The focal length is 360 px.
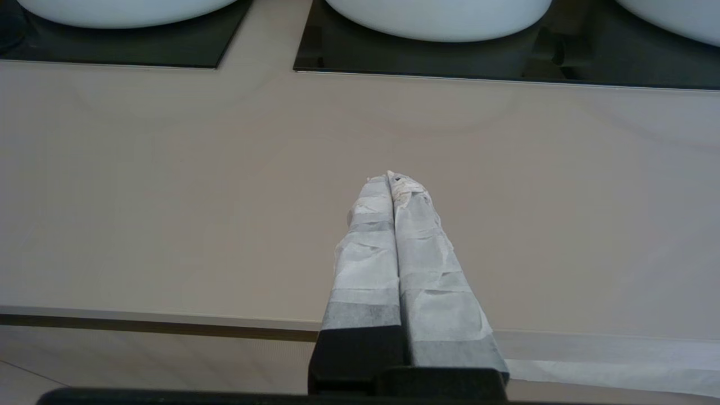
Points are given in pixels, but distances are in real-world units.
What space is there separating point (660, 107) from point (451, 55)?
0.207 m

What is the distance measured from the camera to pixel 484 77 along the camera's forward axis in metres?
0.369

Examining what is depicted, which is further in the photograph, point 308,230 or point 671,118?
point 671,118

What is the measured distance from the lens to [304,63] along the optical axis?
0.380 metres

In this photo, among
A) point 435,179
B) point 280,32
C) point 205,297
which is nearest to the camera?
point 205,297

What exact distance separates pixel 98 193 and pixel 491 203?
0.982 ft

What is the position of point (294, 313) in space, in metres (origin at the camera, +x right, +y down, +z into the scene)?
(-0.041, 0.067, 0.219)

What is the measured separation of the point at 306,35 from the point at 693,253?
1.342 ft

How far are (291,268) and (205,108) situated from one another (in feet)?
0.634

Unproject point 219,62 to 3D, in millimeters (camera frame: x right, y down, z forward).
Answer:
(-153, -151, 384)

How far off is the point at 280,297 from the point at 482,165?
189 mm

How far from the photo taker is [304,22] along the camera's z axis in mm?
442

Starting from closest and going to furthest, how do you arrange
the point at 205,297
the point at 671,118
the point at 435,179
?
1. the point at 205,297
2. the point at 435,179
3. the point at 671,118

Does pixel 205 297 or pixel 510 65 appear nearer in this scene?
pixel 205 297

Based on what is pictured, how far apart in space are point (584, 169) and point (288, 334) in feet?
0.864

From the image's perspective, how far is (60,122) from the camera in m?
0.322

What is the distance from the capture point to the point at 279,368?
22.1cm

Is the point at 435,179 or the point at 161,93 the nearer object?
the point at 435,179

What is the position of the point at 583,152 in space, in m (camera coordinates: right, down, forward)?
(0.189, -0.044, 0.307)

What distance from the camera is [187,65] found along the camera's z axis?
14.94 inches

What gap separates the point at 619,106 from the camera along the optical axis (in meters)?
0.347

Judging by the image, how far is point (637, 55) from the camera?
0.393m

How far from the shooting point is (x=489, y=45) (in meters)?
0.401
